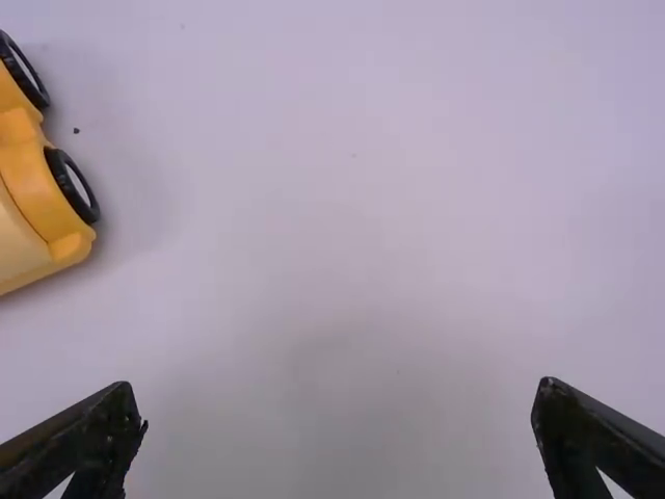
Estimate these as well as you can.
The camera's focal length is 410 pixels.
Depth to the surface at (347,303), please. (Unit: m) Approximately 0.157 m.
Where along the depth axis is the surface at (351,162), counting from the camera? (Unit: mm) Approximately 171 mm.
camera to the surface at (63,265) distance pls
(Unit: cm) I'd say 13.0 cm.
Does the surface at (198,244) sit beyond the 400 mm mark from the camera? nope
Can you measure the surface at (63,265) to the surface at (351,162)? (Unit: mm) About 111 mm, straight-line.
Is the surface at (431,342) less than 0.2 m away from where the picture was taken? yep
